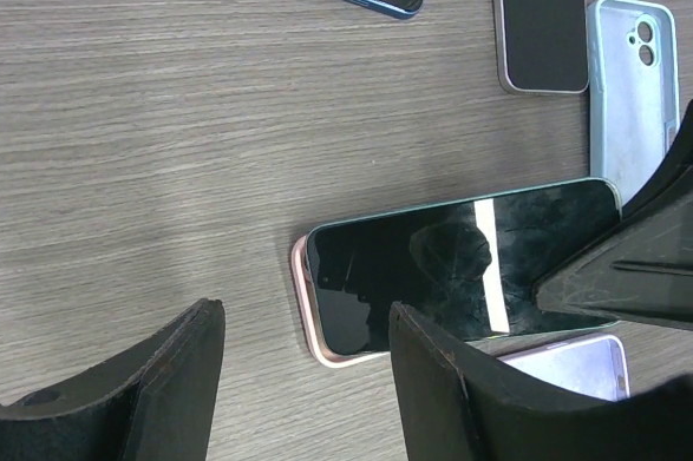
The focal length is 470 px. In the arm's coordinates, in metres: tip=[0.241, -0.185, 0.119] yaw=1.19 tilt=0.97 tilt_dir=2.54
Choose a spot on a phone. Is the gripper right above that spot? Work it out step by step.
Phone: at (540, 7)
Where the gripper would land: (246, 302)
Gap right in the picture: about 0.191 m
Gap up in the picture: about 0.193 m
Picture right, in the arm's axes = (cos(yaw), sin(yaw)) = (cos(1.19), sin(1.19)) = (0.372, 0.928)
Picture up, in the arm's axes = (-sin(yaw), cos(yaw)) = (-0.928, 0.372)
Move = gap right * picture right + gap up * picture up = 0.191 * (0.372, 0.928) + 0.193 * (-0.928, 0.372) = (-0.108, 0.249) m
New position = tip + move = (0.241, -0.185) + (-0.108, 0.249) = (0.133, 0.064) m
Distance to move = sqrt((-0.108)^2 + 0.249^2) = 0.271 m
Lined up (within 0.02 m)? 0.271 >= 0.02, so no
